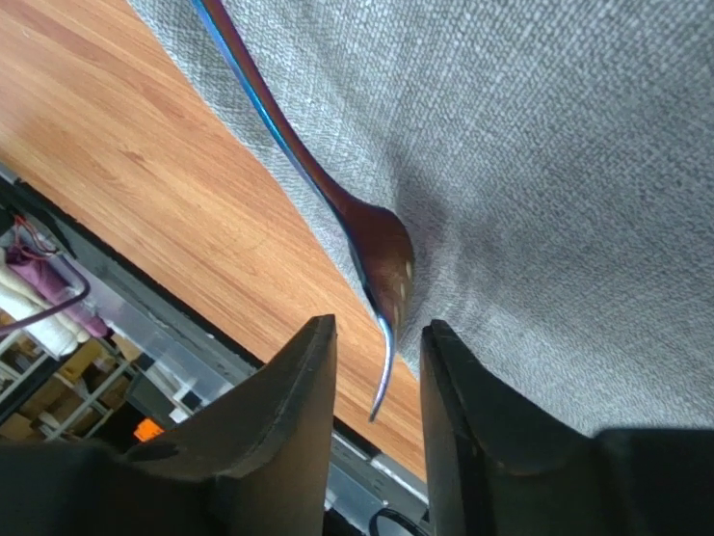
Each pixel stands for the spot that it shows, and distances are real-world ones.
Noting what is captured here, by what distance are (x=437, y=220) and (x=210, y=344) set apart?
0.39m

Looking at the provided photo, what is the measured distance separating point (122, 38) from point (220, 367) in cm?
38.4

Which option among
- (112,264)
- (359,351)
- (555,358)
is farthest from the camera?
(112,264)

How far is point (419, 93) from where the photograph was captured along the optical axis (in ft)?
0.37

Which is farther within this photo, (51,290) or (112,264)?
(51,290)

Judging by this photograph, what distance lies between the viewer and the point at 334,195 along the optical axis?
139 mm

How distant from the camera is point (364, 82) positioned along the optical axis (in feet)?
0.40

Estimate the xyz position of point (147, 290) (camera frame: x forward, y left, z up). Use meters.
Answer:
(0.522, 0.173, -0.018)

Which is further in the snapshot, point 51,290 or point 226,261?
point 51,290

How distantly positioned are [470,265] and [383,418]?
0.694 ft

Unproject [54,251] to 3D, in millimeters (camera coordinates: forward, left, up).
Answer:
(639, 307, 18)

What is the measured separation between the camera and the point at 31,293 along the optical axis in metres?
0.65

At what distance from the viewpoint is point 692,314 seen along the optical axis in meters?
0.11

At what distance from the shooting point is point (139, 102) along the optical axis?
22.1 cm

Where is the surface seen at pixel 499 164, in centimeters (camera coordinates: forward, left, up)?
(11.4, -2.7, 1.9)

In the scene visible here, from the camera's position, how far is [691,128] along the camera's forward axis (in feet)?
0.27

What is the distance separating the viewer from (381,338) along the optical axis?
24.1 centimetres

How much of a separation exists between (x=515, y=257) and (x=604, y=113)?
0.05 metres

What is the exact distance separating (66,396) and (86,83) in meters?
3.67

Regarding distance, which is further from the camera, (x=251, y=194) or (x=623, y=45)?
(x=251, y=194)

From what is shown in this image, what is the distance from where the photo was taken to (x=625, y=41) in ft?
0.26

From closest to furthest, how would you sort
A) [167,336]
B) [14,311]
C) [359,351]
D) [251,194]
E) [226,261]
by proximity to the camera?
[251,194]
[359,351]
[226,261]
[167,336]
[14,311]

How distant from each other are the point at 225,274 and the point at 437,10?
9.97 inches
